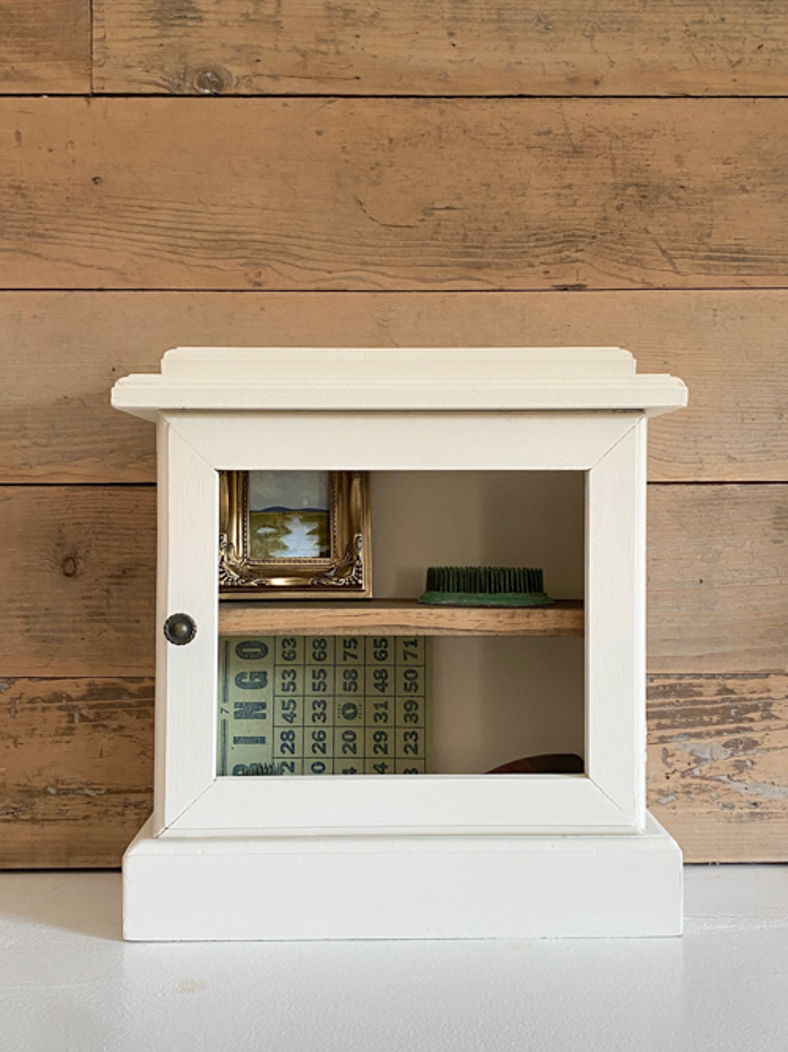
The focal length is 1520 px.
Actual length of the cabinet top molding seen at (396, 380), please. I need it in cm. 35.1 cm
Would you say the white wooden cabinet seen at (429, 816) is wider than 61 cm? Nope
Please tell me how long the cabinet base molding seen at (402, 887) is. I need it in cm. 34.6 cm
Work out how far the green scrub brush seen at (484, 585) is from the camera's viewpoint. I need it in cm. 99.3 cm
